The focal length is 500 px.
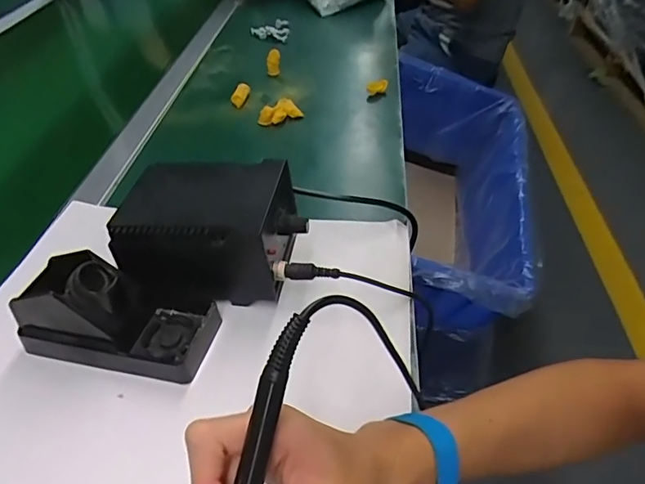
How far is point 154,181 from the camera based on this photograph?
1.595 ft

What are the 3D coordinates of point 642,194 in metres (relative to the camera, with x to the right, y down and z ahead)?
(0.956, -0.143, 1.480)

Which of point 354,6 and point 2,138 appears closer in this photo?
point 354,6

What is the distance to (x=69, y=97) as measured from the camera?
1.38m

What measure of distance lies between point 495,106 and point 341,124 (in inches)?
18.84

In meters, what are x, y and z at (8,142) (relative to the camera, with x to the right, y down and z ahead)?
(-0.870, -0.275, 1.409)

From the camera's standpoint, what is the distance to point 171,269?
441 mm

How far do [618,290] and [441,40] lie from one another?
85.1 centimetres

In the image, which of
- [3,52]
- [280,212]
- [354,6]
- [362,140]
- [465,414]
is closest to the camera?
[465,414]

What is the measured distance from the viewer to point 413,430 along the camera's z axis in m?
0.32

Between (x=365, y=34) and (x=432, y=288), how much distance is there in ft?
1.74

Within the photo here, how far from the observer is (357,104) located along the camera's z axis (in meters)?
0.75

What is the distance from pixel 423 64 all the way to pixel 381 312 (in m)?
0.74

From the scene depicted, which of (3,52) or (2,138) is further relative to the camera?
(2,138)

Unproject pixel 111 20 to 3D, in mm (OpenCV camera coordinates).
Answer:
(-690, -727, 1659)

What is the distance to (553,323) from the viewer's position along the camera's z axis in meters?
1.69

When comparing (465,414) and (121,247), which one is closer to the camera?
(465,414)

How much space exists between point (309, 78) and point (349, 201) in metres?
0.42

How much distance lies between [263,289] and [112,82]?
4.200 ft

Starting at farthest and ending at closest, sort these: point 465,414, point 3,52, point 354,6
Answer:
point 3,52
point 354,6
point 465,414

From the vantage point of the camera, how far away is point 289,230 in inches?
18.36

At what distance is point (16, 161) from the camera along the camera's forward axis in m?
1.45

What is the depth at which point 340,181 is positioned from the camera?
66.1cm
